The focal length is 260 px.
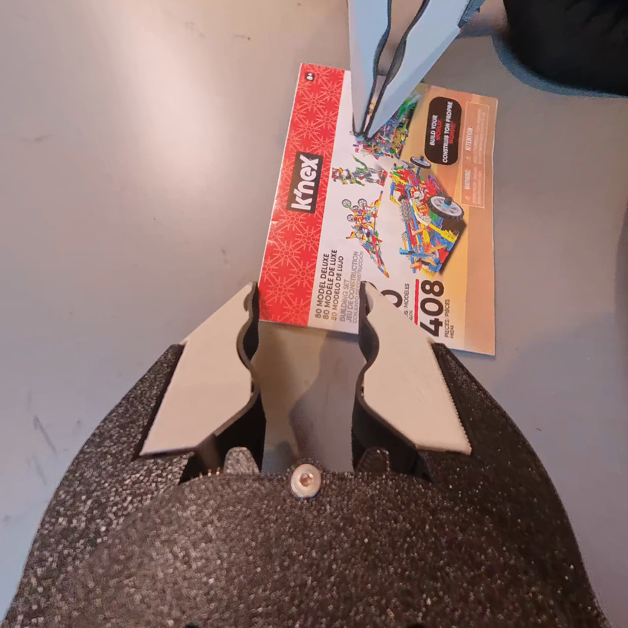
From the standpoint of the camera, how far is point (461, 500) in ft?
0.172

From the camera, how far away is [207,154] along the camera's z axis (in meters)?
0.169

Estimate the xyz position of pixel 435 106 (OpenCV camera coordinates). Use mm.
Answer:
(90, -153, 195)

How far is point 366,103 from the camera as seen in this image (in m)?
0.162

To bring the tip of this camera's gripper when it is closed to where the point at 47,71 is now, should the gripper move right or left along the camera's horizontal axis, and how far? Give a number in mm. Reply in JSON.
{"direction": "left", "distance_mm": 172}

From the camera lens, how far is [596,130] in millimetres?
206

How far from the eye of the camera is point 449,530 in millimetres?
46

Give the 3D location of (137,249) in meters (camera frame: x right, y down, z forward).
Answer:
(-0.102, -0.038, 0.153)

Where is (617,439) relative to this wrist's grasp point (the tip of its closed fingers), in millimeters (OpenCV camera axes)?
(180, 89, 3)

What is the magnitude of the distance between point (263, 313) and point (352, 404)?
0.071m

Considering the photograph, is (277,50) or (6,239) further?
(277,50)

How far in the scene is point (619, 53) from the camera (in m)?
0.197

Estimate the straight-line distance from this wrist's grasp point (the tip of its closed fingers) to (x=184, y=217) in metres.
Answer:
0.090

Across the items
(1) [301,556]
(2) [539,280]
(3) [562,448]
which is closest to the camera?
(1) [301,556]

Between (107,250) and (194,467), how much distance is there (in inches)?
5.82

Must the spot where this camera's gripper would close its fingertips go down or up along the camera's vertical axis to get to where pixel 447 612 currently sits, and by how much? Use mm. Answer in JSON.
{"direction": "down", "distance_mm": 57}

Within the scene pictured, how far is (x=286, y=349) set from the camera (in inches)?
5.87

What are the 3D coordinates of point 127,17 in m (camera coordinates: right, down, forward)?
(-0.131, -0.208, 0.185)

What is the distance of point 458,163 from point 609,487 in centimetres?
21.9

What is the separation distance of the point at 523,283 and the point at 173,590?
0.215 meters

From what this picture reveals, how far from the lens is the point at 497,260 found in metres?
0.174

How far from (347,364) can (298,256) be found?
0.232 ft

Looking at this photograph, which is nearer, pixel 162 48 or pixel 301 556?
pixel 301 556

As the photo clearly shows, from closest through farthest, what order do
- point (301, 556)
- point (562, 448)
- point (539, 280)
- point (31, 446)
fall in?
point (301, 556), point (31, 446), point (562, 448), point (539, 280)

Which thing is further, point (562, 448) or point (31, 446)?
point (562, 448)

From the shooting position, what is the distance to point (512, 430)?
6.5 cm

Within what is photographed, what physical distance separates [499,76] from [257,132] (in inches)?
7.80
